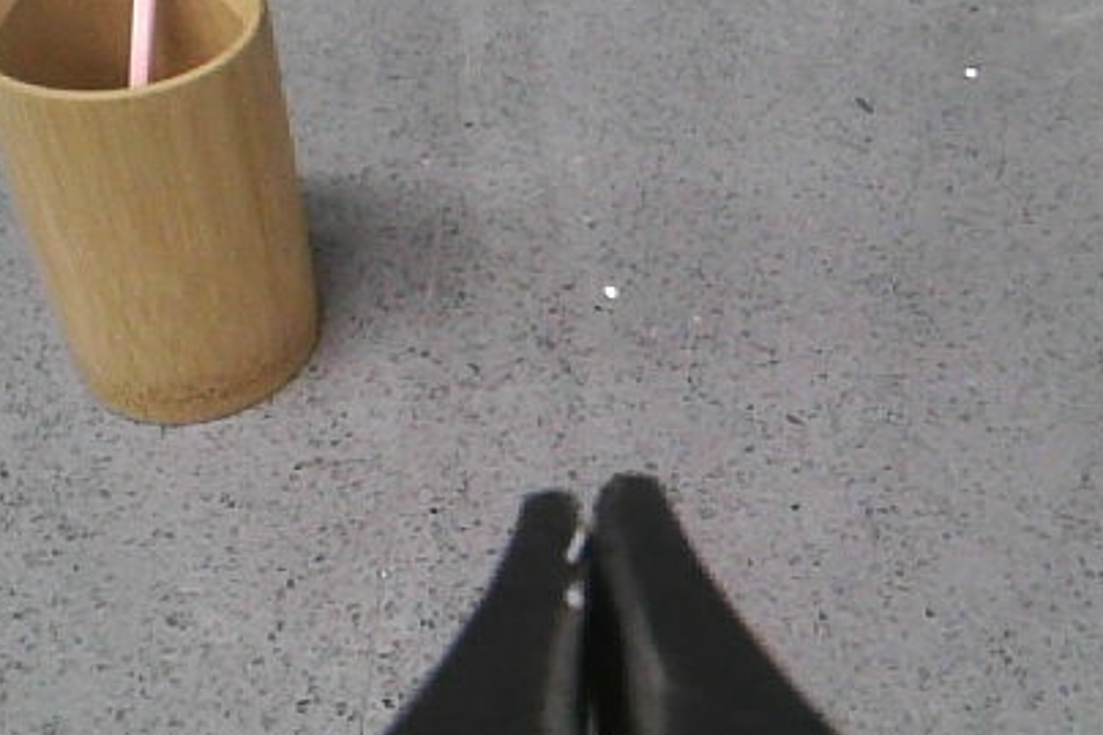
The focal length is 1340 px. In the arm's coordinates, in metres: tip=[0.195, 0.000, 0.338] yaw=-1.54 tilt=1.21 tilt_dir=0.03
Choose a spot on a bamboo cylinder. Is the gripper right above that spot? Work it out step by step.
Bamboo cylinder: pixel (159, 195)
Going straight down, the gripper lands: below the picture
Offset right in the picture ≈ -0.117 m
Offset up in the picture ≈ 0.203 m
Picture right, in the arm's axes = (cos(yaw), sin(yaw)) = (cos(-1.54), sin(-1.54)) = (0.031, -1.000)
Picture up, in the arm's axes = (-sin(yaw), cos(yaw)) = (1.000, 0.031)
Move = offset right × picture right + offset up × picture up = -0.117 × (0.031, -1.000) + 0.203 × (1.000, 0.031) = (0.199, 0.123) m
New position = tip + move = (0.195, 0.000) + (0.199, 0.123) = (0.394, 0.123) m
Distance to move = √(0.199² + 0.123²) = 0.234 m
Lined up (within 0.02 m)? 0.234 ≥ 0.02, so no
